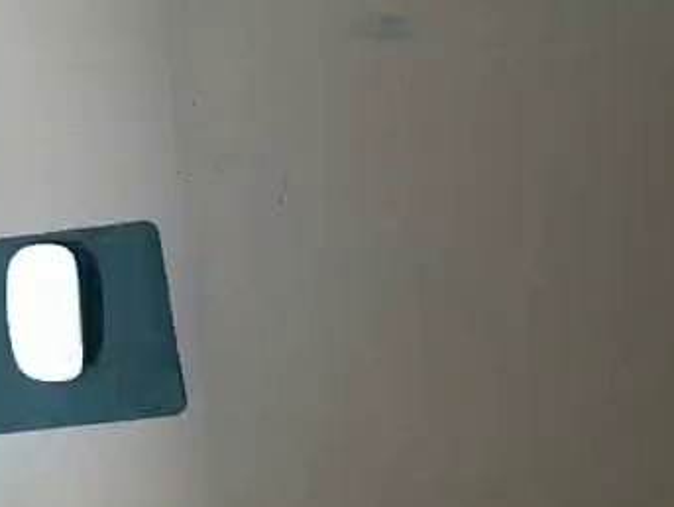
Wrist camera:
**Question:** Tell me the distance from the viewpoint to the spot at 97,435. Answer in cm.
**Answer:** ~63.2 cm

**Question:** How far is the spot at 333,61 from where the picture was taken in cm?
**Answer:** ~59.5 cm

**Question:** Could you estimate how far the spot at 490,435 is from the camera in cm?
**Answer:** ~62.5 cm

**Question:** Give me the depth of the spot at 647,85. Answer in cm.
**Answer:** ~59.2 cm

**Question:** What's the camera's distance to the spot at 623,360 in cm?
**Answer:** ~61.6 cm

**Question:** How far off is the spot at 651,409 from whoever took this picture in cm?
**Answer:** ~62.0 cm

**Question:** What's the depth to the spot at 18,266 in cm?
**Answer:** ~60.2 cm

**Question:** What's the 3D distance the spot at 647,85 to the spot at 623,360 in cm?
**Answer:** ~21.7 cm

